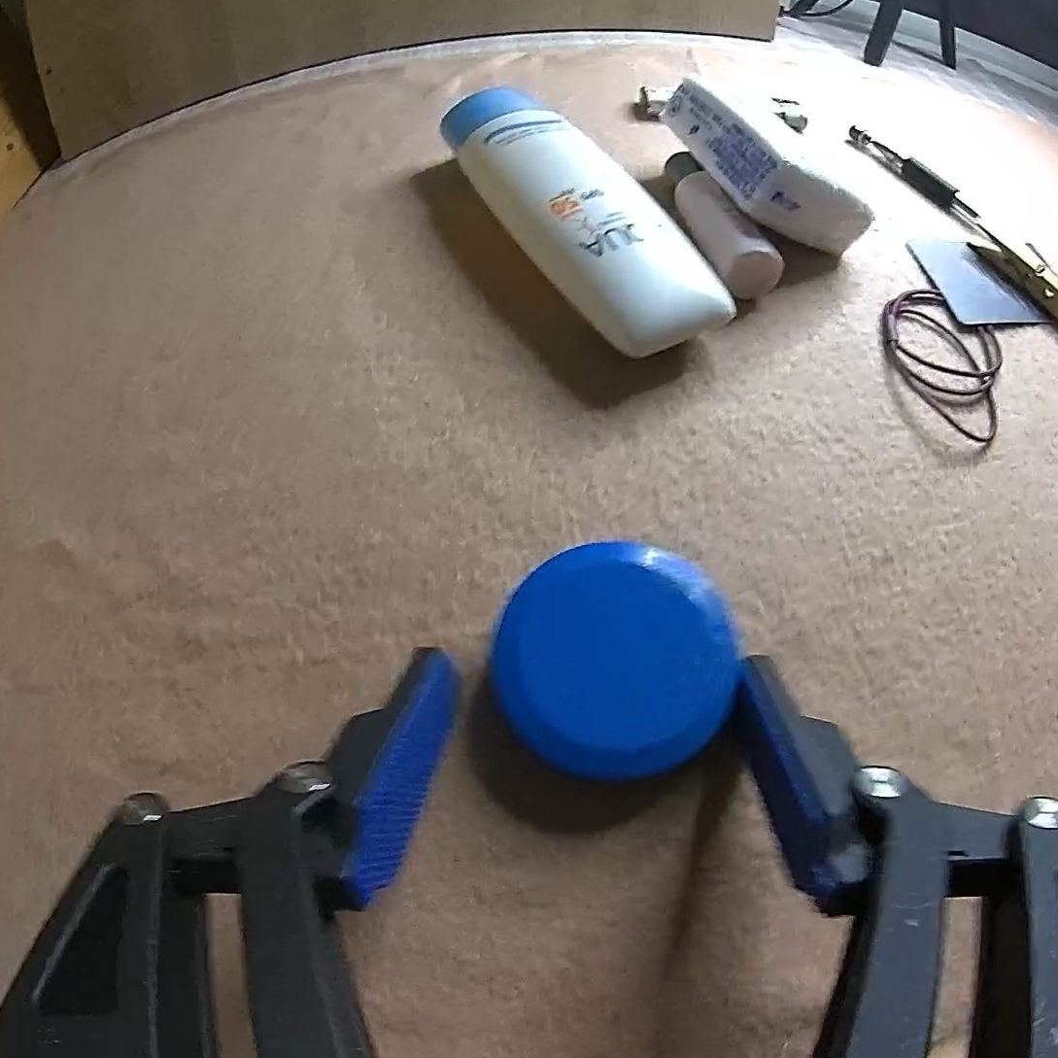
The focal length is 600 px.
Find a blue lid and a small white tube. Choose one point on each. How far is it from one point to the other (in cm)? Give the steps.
Blue lid: pixel (614, 672), depth: about 11.0 cm
Small white tube: pixel (733, 243), depth: about 16.7 cm
Offset across the image: about 11.8 cm
Depth offset = 16.7 - 11.0 = 5.7 cm
Distance = sqrt(offset across the image^2 + depth offset^2) = sqrt(11.8^2 + 5.7^2) = 13.1 cm
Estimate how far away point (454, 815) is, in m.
0.111
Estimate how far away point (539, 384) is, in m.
0.162
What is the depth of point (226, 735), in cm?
11.4
